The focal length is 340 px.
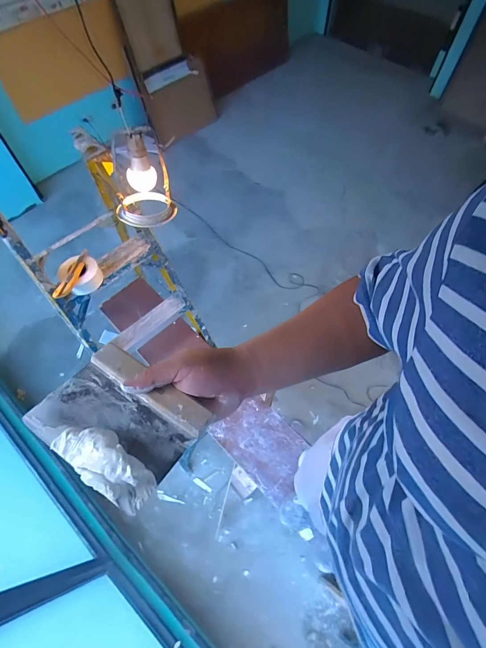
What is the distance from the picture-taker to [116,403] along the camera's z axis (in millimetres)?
344

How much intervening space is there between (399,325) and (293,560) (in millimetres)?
1980

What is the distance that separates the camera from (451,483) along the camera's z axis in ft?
0.677

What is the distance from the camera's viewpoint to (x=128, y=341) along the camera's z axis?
4.040 feet

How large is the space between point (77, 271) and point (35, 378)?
1.757 meters

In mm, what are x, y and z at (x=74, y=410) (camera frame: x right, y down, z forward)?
(-168, 86, 335)

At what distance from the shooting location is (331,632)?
1.650 m

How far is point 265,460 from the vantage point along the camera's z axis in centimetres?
127.8

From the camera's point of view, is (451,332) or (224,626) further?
(224,626)

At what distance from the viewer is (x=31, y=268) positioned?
0.867 meters

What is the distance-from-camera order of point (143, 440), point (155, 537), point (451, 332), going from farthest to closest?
point (155, 537)
point (143, 440)
point (451, 332)

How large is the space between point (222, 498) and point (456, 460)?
199.6 centimetres

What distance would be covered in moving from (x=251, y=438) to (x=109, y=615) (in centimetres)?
106.6

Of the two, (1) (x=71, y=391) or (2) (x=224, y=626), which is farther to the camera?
(2) (x=224, y=626)

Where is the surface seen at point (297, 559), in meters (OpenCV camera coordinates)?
(0.291, 1.270, 1.814)

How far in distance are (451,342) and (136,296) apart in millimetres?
1536

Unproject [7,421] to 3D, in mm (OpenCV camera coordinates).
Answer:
(-1421, 588, 2037)

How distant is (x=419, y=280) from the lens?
0.904ft

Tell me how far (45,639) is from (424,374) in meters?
1.873

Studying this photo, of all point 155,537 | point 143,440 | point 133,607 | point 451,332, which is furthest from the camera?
point 155,537

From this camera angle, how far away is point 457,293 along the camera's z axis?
22.2 cm

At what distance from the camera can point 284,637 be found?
1659 mm

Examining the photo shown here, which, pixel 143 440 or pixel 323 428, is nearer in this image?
pixel 143 440
